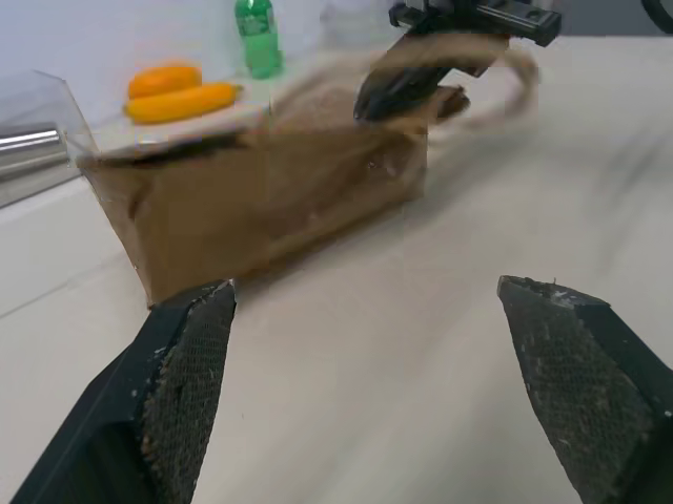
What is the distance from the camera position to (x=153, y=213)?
202 millimetres

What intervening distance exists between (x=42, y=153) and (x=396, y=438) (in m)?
0.534

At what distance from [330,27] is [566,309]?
828mm

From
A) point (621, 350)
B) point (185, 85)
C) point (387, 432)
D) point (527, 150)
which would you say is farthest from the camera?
point (185, 85)

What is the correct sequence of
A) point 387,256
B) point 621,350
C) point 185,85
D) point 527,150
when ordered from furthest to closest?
point 185,85 → point 527,150 → point 387,256 → point 621,350

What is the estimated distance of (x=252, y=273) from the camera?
10.15 inches

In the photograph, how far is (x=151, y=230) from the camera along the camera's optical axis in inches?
8.11

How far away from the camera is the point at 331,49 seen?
31.69 inches

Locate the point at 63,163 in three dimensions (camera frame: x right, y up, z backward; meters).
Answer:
(-0.333, 0.112, -0.504)

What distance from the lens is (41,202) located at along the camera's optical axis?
1.399ft

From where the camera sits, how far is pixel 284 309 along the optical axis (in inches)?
9.29

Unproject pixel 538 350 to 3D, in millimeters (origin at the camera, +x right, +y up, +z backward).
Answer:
(41, -20, -84)

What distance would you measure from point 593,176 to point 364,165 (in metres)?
0.174

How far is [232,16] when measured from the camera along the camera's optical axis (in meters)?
0.714

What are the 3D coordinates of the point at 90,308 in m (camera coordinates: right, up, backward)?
(-0.156, -0.034, -0.263)

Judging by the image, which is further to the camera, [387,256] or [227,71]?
[227,71]

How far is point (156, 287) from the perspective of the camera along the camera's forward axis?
224mm

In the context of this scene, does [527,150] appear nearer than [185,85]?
Yes

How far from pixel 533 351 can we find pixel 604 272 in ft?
0.567

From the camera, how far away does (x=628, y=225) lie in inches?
9.95

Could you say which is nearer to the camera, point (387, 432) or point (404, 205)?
point (387, 432)

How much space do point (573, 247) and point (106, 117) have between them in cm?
66.5

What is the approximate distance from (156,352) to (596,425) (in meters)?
0.072
